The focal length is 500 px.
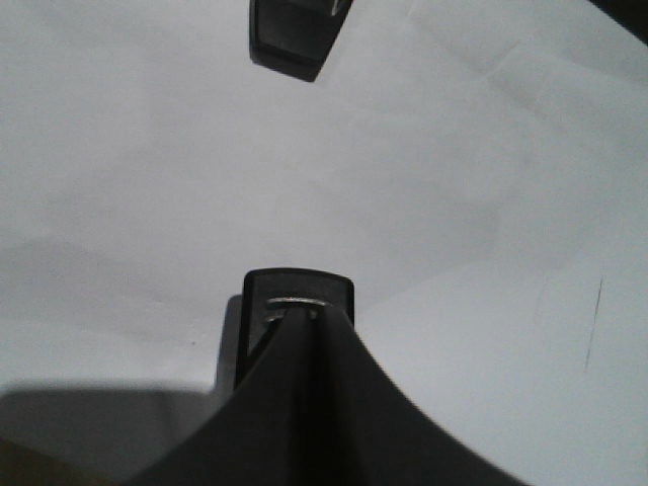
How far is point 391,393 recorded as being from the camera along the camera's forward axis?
0.082 metres

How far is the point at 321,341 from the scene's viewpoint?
0.101 meters

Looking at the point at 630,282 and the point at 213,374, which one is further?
the point at 630,282

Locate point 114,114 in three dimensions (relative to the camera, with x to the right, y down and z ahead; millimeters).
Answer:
(-75, -43, 196)

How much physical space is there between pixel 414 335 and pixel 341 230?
0.050 m

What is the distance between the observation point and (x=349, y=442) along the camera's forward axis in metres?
0.068

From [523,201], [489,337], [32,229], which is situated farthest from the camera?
[523,201]

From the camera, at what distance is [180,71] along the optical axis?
21.0 cm

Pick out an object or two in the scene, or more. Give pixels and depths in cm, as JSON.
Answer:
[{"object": "paper", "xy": [425, 183], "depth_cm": 22.1}]

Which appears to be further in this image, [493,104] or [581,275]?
[493,104]

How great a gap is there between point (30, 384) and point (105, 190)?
0.230ft

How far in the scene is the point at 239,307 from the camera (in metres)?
0.188

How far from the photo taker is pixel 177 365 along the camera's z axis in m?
0.177

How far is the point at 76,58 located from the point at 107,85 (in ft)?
0.050

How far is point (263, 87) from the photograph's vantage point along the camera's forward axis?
22.3 cm

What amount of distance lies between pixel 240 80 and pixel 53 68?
2.86 inches

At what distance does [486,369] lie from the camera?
0.637 ft

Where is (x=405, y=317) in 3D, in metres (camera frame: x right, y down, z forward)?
(0.038, 0.037, 0.196)
